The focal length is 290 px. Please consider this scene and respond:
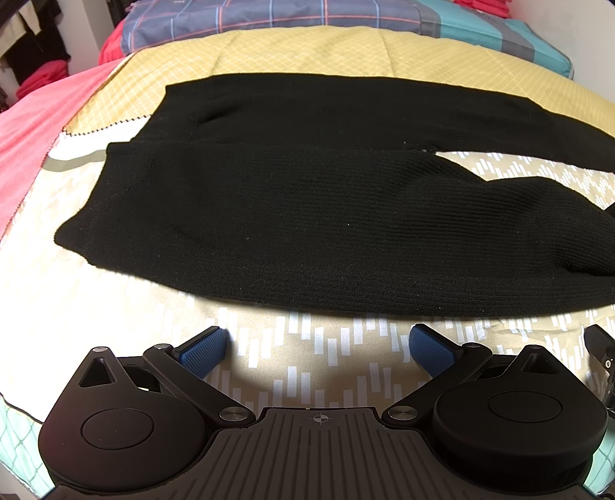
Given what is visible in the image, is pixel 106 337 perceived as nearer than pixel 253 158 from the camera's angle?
Yes

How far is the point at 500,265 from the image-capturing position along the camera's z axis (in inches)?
5.95

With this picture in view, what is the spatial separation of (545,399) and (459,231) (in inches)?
4.84

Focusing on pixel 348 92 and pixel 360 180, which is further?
pixel 348 92

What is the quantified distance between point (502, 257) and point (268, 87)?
0.943 feet

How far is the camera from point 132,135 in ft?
0.85

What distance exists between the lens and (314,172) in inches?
6.87

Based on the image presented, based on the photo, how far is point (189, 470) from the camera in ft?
0.13

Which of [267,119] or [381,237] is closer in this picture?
[381,237]

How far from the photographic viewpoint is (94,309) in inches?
5.82

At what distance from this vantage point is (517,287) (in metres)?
0.13

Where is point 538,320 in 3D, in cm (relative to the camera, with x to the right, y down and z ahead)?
(14.2, 3.8, 14.2)

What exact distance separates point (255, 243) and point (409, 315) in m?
0.10

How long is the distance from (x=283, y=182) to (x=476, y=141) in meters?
0.19

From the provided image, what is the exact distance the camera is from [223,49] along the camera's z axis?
33.1 centimetres

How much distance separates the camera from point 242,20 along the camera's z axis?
627 millimetres

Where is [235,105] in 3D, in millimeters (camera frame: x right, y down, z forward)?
(-86, -163, 260)

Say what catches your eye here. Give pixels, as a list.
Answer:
- pink sheet (27, 127)
